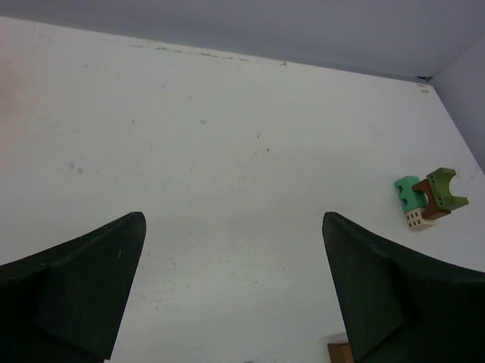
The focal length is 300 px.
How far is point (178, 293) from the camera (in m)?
0.327
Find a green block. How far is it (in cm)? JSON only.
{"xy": [411, 200], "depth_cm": 50.3}
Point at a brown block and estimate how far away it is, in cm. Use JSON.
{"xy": [432, 212], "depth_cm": 47.0}
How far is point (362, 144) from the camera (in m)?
0.559
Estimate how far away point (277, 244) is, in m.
0.399
